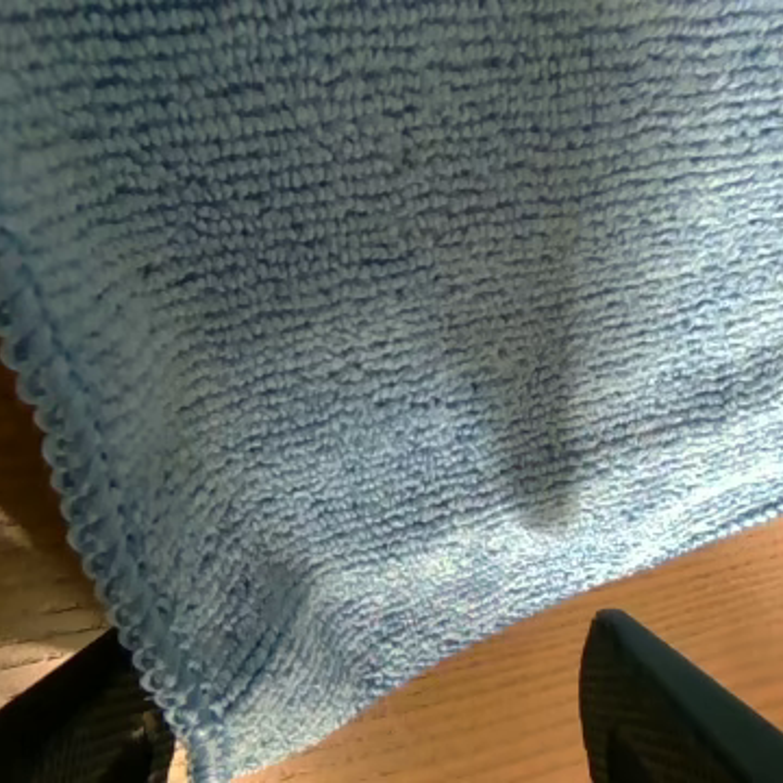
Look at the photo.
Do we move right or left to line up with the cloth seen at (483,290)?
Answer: right
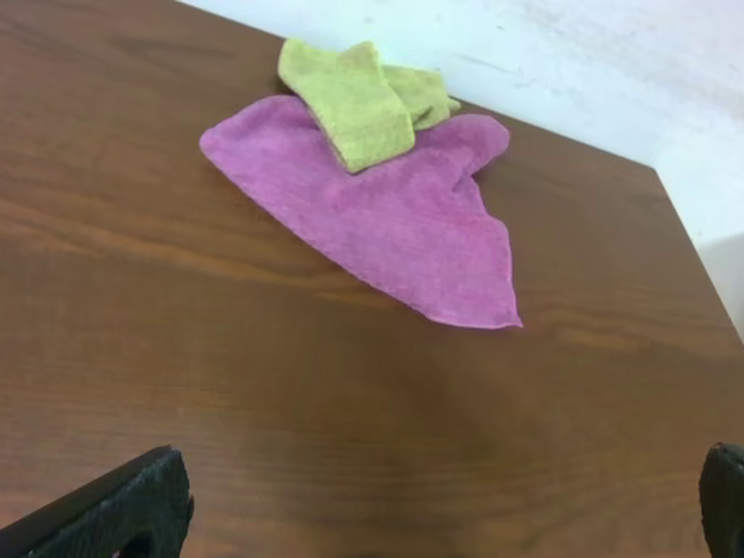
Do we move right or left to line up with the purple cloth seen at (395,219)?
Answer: left
